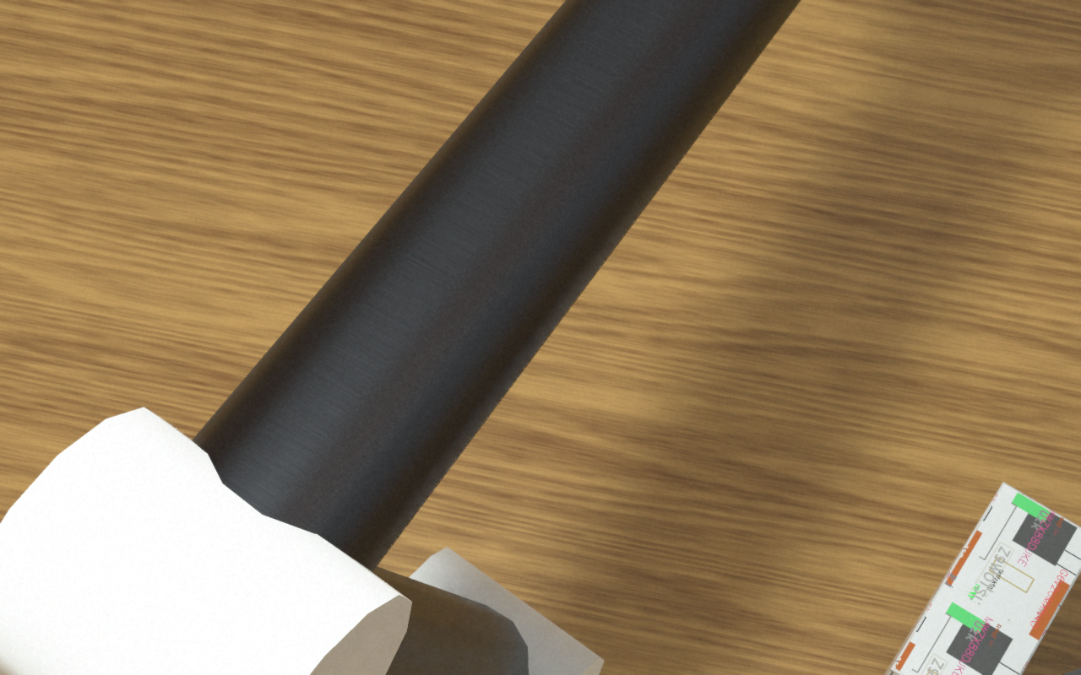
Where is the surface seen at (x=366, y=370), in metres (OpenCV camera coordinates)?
(-0.038, 0.007, 0.450)

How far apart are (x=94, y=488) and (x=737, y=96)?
687 mm

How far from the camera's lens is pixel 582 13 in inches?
20.48

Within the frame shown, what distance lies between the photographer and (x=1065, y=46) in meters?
1.072

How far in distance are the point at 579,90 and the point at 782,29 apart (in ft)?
1.951

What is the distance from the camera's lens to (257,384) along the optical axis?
1.482 ft

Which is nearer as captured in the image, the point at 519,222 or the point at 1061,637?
the point at 519,222

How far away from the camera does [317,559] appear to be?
0.422 m

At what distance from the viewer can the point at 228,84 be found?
3.472 feet

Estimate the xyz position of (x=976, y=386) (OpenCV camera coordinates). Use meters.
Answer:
(0.211, 0.023, 0.993)

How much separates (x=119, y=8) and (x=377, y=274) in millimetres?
656

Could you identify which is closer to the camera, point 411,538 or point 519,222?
point 519,222

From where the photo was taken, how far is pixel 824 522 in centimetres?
96.4

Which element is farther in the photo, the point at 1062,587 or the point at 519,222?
the point at 1062,587

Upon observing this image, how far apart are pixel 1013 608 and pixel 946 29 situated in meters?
0.414

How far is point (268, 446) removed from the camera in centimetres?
43.7

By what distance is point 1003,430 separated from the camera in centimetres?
98.4

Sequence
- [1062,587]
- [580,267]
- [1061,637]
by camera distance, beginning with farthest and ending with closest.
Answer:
[1061,637] → [1062,587] → [580,267]

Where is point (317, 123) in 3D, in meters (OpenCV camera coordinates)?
(-0.114, -0.109, 1.050)

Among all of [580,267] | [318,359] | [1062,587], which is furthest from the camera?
[1062,587]

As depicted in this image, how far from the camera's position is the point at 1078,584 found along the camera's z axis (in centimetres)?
95.3

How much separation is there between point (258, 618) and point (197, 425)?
1.920 feet

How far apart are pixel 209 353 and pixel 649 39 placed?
0.525 m
